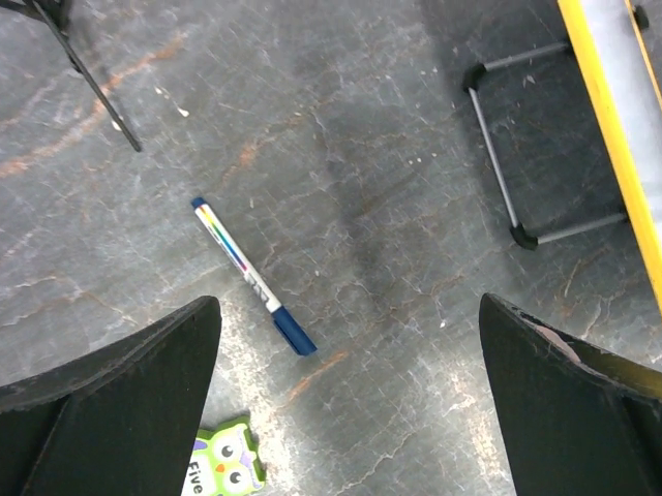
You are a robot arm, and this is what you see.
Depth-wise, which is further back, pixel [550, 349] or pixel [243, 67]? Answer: Pixel [243, 67].
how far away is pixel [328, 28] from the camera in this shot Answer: 35.8 cm.
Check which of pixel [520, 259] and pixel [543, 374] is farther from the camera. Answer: Pixel [520, 259].
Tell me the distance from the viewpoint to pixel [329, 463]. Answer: 33.2 cm.
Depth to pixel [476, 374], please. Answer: 34.8 cm.
